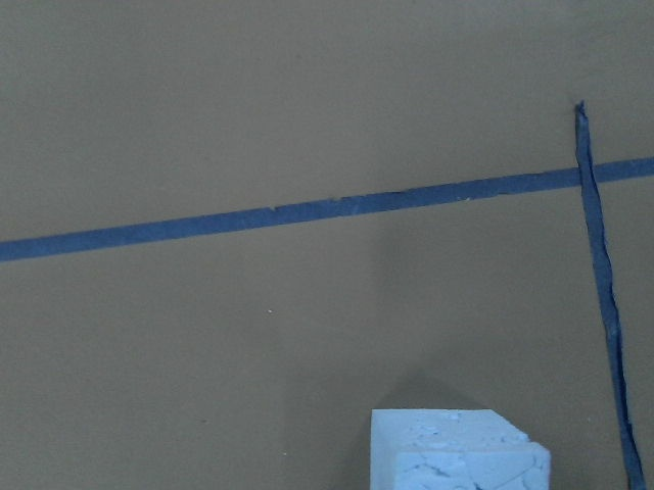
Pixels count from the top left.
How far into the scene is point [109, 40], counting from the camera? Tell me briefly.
The z-distance from the camera to point [109, 40] is 246 millimeters.
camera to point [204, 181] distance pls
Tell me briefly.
The z-distance from the camera to point [204, 181] is 245 millimeters.
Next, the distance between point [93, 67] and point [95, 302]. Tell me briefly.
The direct distance between point [93, 67] and point [95, 302] works out to 121 millimeters.
